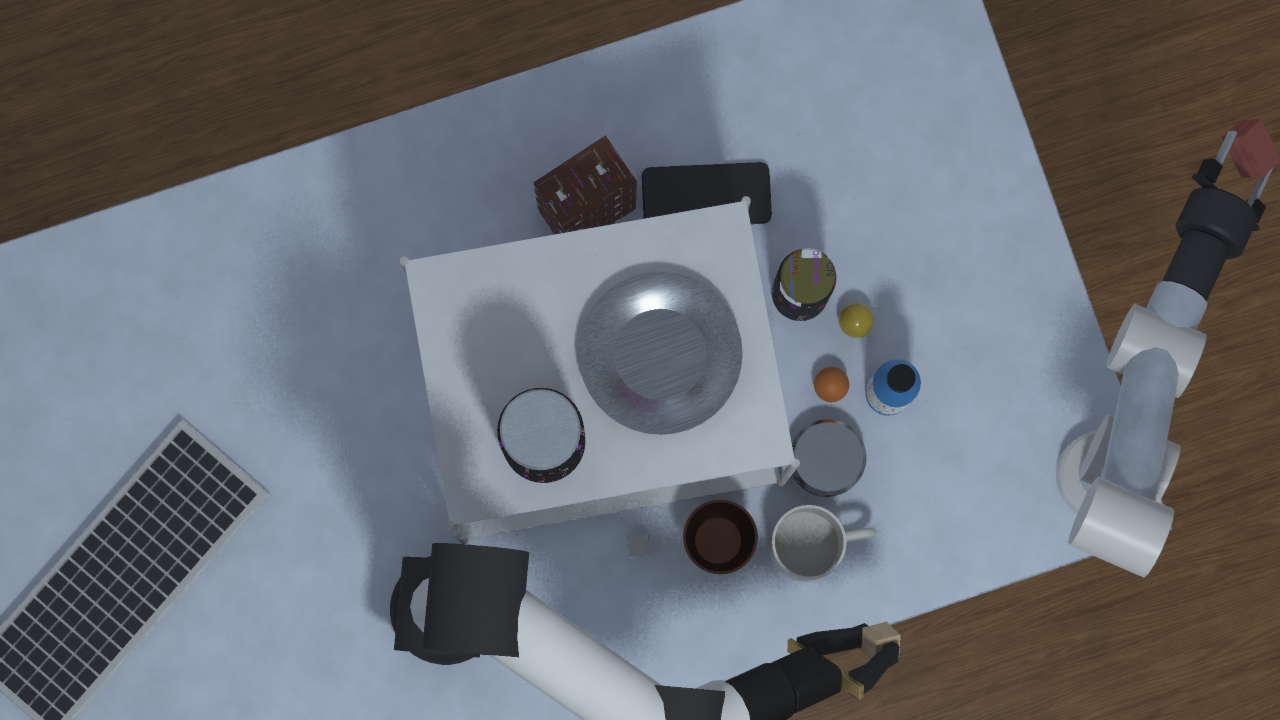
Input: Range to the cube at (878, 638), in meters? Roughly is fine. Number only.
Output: 2.9
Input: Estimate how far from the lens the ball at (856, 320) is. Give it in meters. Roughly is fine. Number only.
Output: 3.2
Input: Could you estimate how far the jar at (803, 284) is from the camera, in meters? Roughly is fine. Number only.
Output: 3.1
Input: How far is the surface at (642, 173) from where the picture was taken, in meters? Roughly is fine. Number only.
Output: 3.2
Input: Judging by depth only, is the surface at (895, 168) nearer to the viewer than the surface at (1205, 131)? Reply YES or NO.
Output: YES
